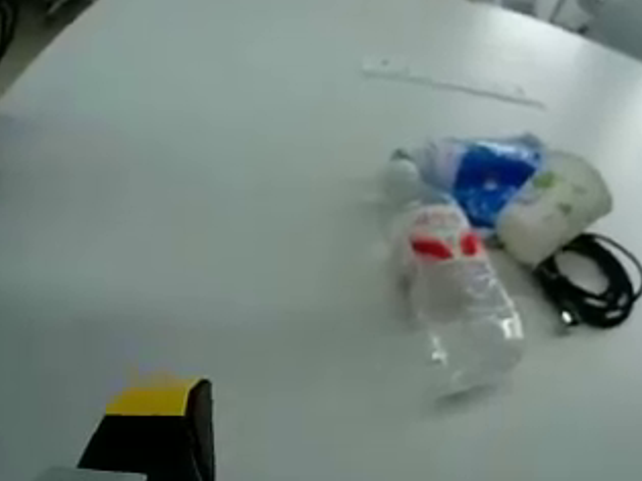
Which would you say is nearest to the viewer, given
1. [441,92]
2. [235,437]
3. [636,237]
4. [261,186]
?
[235,437]

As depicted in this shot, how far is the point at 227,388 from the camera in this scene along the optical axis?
0.233 meters

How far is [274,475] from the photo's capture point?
203 mm

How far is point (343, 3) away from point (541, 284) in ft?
2.117

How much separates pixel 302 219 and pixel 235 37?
0.343 meters

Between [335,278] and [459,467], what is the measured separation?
14.8 centimetres

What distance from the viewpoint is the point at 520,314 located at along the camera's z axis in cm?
29.6

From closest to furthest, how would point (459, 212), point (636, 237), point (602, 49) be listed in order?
point (459, 212), point (636, 237), point (602, 49)

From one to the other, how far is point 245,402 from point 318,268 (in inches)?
4.37

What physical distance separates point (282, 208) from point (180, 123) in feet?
0.475

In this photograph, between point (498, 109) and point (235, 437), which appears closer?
point (235, 437)

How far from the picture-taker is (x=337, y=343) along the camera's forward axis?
26.4 centimetres

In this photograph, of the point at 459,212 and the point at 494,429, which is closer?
the point at 494,429

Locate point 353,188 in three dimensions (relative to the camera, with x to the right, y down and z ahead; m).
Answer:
(0.028, -0.044, 0.366)

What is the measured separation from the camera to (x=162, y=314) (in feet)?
0.843

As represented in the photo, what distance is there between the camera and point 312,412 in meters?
0.231

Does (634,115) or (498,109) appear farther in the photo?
(634,115)

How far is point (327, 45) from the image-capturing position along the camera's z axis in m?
0.568

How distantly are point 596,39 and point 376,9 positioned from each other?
9.183 ft

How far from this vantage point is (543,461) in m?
0.217

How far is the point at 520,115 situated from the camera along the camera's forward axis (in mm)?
533

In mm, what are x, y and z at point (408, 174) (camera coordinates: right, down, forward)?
(70, -53, 338)

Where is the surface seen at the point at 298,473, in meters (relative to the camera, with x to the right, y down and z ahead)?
(-0.019, 0.122, 0.206)
